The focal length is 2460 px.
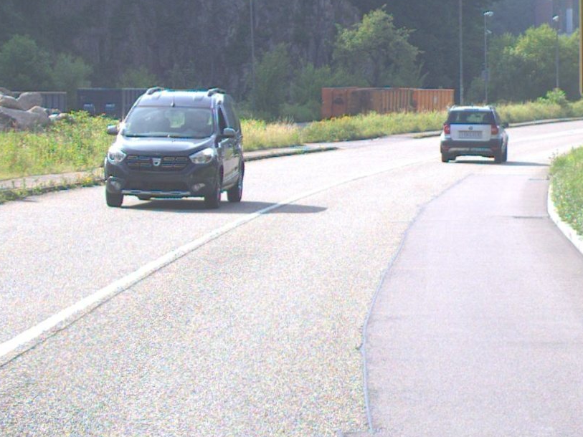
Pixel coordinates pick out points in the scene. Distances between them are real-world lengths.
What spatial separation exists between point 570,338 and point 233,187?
20799 mm

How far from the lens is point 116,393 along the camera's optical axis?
13676 mm

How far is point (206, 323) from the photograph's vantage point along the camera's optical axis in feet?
59.5

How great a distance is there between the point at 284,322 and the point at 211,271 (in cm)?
538

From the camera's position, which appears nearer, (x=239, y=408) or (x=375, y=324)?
(x=239, y=408)

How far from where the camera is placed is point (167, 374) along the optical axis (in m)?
14.7

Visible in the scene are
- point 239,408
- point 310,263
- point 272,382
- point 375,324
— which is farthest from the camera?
point 310,263

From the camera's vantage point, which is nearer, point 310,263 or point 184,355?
point 184,355

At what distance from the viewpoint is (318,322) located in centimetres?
1850

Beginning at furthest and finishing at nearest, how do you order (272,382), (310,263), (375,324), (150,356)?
(310,263), (375,324), (150,356), (272,382)

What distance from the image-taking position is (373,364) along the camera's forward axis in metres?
15.4

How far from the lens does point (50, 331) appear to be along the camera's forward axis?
17288mm

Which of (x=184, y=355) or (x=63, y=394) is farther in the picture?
(x=184, y=355)

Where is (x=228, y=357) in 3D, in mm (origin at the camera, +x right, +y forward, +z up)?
(-401, 15739, -879)

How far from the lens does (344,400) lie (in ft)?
44.3

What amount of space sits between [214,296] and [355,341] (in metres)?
4.09

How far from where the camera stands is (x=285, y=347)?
16507 mm

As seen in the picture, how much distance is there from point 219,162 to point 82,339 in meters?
21.1

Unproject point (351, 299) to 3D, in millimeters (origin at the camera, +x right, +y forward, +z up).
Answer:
(502, 20634, -671)

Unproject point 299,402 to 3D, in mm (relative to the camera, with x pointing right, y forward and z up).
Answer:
(44, 13317, -989)

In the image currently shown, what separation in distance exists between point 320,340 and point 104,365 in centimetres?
227

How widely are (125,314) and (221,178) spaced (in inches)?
743

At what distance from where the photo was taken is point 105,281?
22.1 m
